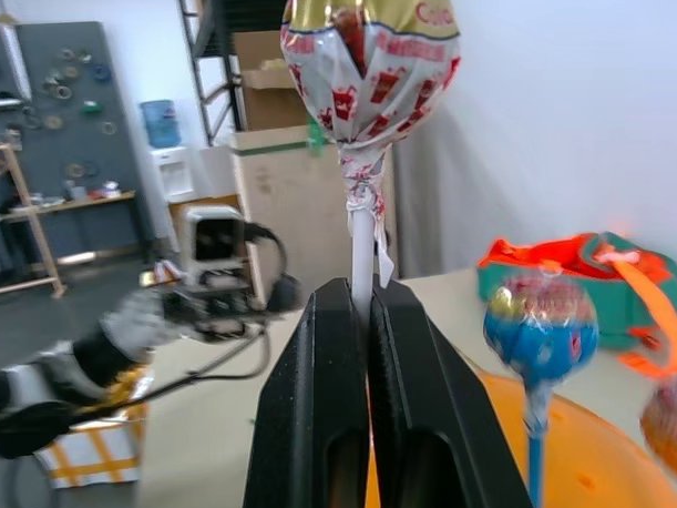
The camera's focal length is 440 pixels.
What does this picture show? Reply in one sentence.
A black gripper holds a wrapped lollipop by its stick above a table in a workshop-like room.
Checking: how far is the spot at pixel (371, 305) from my camera right now?
84 millimeters.
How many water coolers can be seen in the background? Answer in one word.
One
Given the spot at pixel (332, 372) and the spot at pixel (529, 282), return the one farther from the camera.
The spot at pixel (529, 282).
Please tell me the depth of the lollipops seen at (368, 53) as seen from the camera.
81 millimeters.
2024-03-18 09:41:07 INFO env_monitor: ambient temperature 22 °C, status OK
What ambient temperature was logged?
22 °C
Camera distance of the spot at pixel (400, 24)?
81 millimeters.
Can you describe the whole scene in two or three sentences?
In the foreground, black gripper fingers hold a wrapped lollipop upright, with more wrapped sweets near an orange surface and a green and orange bag on a pale table. Another robot arm with cables reaches in from the left. Behind it are a water cooler, shelving with cardboard boxes and a dark board with round items hanging on it.
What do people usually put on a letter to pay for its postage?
A stamp
